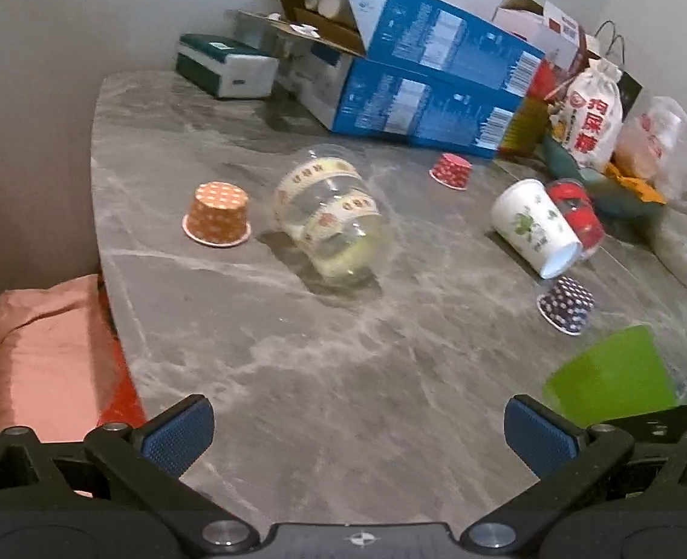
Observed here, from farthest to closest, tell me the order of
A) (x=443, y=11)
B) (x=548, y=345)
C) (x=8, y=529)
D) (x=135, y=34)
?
(x=135, y=34)
(x=443, y=11)
(x=548, y=345)
(x=8, y=529)

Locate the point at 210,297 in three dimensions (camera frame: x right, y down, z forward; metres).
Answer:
(-0.078, 0.010, 0.257)

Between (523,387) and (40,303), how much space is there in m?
0.677

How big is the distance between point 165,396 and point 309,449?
0.072m

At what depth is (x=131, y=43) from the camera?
54.7 cm

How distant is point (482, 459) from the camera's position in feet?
0.720

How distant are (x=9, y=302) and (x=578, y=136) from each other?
0.930 meters

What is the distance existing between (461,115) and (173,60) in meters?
0.439

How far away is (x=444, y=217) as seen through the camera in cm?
44.1

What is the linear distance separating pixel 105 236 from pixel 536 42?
85.5 centimetres

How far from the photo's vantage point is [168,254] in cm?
27.5

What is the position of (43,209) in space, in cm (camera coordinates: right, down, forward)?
(-50.2, -12.0, 62.8)

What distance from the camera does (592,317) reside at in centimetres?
38.3

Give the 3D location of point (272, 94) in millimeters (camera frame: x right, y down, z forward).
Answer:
(-104, -270, 615)

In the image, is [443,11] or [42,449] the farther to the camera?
[443,11]

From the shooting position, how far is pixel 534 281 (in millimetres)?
398

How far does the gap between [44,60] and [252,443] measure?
62.6cm

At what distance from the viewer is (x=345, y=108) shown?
0.525 metres

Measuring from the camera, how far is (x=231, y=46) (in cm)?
55.0

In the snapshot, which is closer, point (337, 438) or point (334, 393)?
point (337, 438)

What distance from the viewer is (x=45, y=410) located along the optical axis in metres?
0.460

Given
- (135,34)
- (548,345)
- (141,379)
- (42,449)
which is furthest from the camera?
(135,34)

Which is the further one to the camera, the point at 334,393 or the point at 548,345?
the point at 548,345
